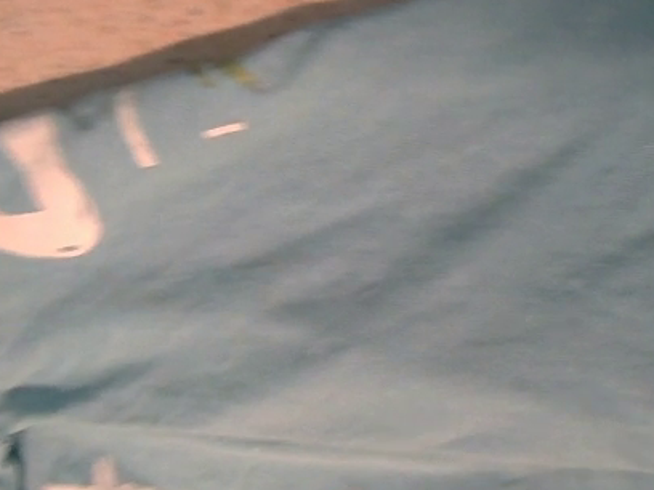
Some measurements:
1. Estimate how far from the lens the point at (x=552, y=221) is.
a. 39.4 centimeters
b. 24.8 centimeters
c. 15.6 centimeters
c
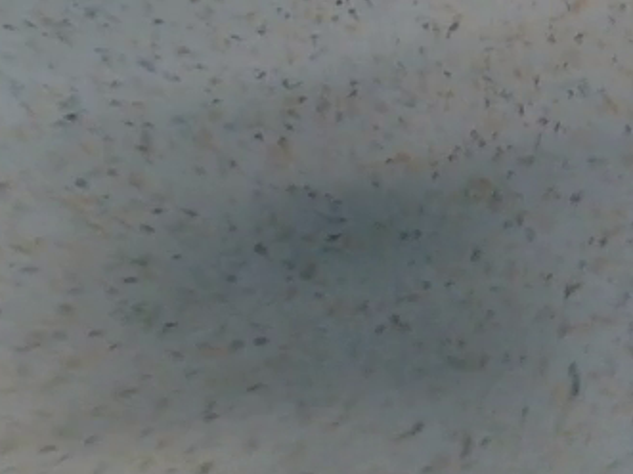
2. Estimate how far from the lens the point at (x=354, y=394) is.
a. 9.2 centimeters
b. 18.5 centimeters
b
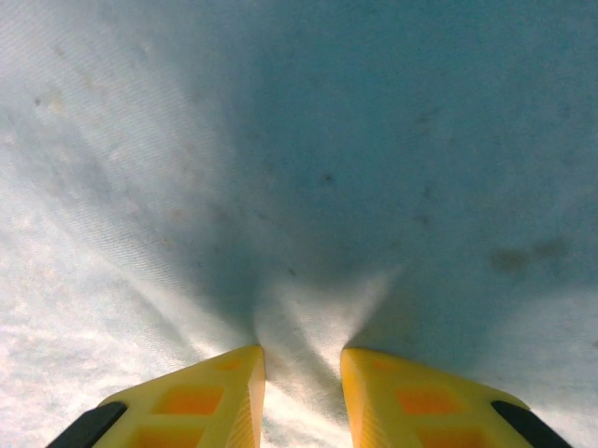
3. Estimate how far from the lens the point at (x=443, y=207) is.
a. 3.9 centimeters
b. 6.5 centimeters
b
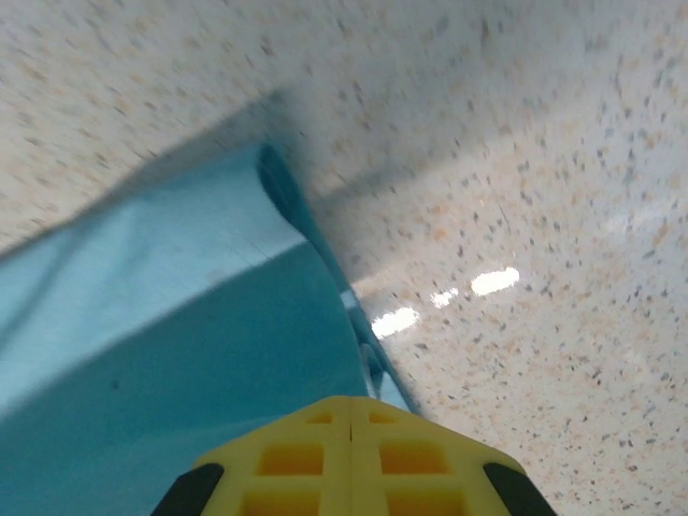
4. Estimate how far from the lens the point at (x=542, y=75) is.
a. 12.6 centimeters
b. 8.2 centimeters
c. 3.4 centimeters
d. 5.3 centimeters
a
